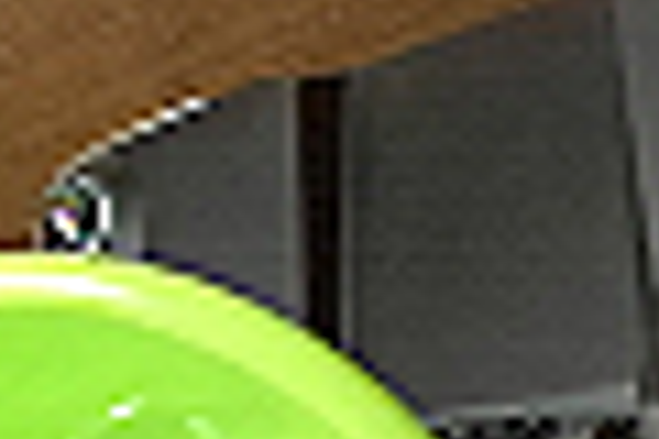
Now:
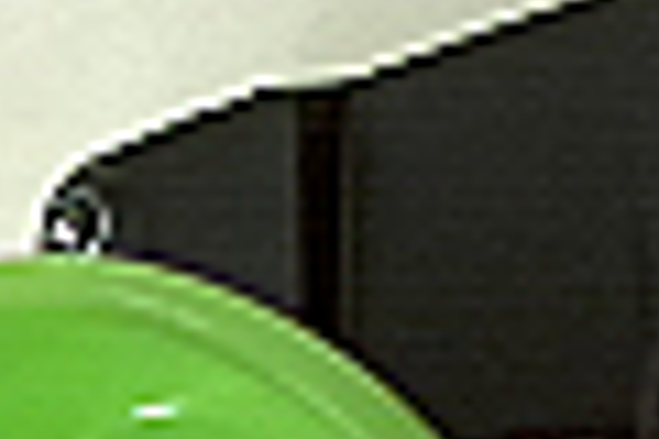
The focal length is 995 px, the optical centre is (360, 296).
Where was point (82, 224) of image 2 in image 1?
[82, 214]
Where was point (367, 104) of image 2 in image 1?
[367, 93]
